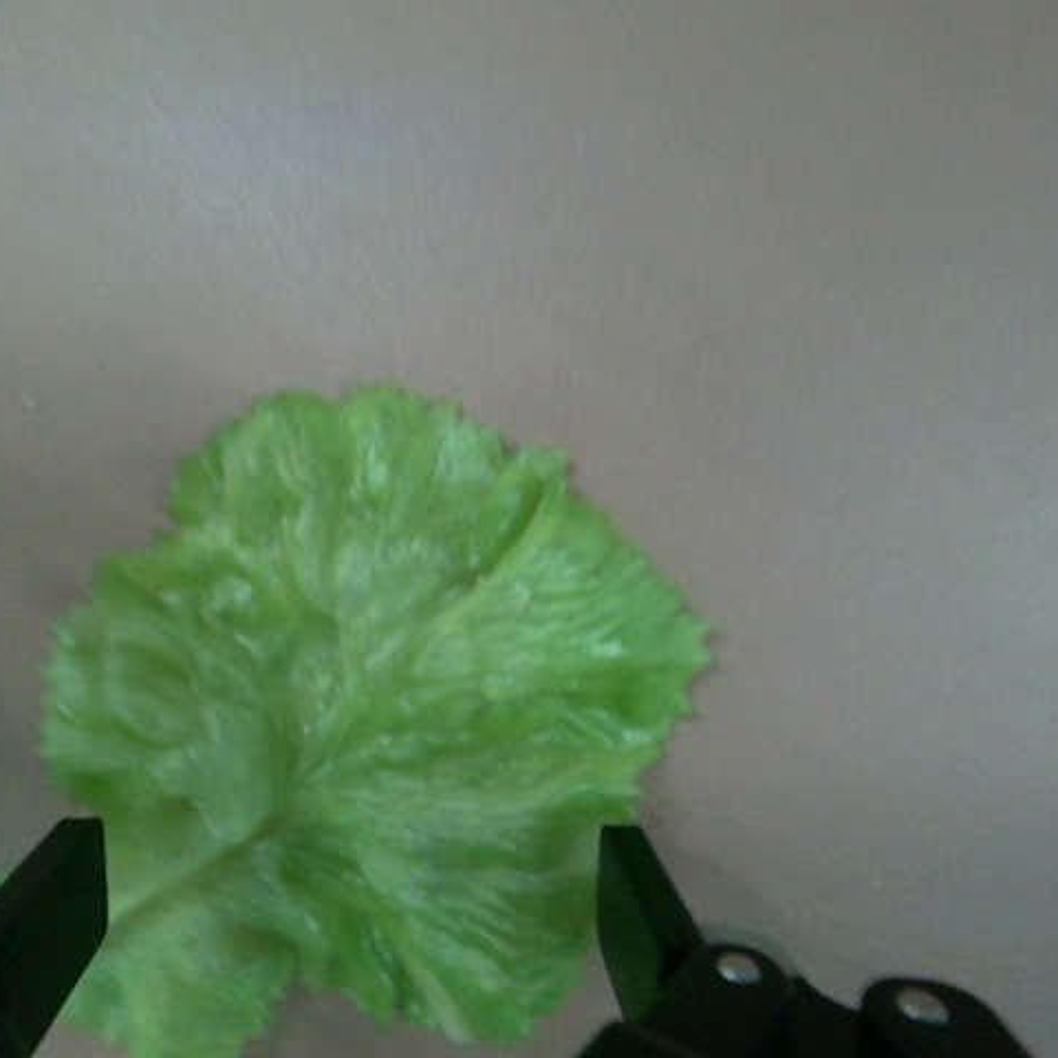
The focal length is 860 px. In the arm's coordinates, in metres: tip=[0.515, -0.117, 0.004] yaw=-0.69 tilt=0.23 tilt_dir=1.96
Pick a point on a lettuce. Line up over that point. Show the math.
Lettuce: pixel (353, 715)
Spot straight below the gripper: (359, 842)
Gap right in the image ≈ 0.000 m
Gap up in the image ≈ 0.026 m
Image right, in the arm's axes = (cos(yaw), sin(yaw)) = (cos(-0.69), sin(-0.69)) = (0.771, -0.637)
Image up, in the arm's axes = (-sin(yaw), cos(yaw)) = (0.637, 0.771)
Move = gap right × image right + gap up × image up = 0.000 × (0.771, -0.637) + 0.026 × (0.637, 0.771) = (0.017, 0.020) m
Target = tip + move = (0.515, -0.117) + (0.017, 0.020) = (0.532, -0.097) m
Distance to move = √(0.017² + 0.020²) = 0.026 m
Already lined up (within 0.02 m)? 0.026 ≥ 0.02, so no
